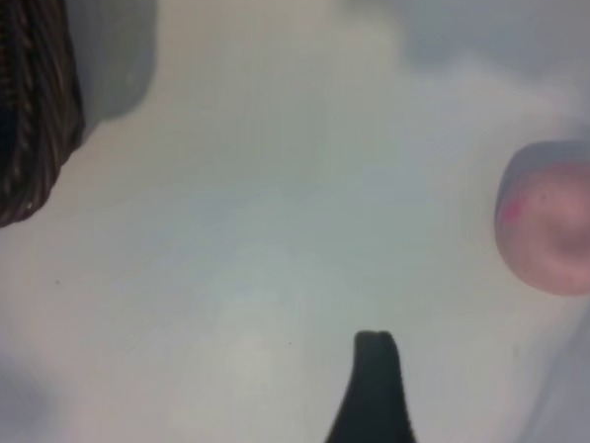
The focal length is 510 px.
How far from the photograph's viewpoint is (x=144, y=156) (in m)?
0.23

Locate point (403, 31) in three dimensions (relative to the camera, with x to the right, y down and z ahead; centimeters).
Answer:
(4.8, -8.4, 22.1)

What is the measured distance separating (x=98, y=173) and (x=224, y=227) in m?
0.06

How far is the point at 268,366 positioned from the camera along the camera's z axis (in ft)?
0.77

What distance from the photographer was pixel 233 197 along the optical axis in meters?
0.23

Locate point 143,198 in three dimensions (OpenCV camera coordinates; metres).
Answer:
(-0.069, -0.011, 0.234)

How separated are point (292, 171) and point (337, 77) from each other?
0.05m

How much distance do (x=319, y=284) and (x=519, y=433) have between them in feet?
0.36

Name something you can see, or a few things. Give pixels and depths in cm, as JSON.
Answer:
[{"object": "peach", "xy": [558, 221], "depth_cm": 19.9}]

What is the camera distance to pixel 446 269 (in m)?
0.23

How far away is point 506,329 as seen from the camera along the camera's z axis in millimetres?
226

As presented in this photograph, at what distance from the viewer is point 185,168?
23.2cm

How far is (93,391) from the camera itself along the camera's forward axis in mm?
240

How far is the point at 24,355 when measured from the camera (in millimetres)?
242

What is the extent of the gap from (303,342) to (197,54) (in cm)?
13.9
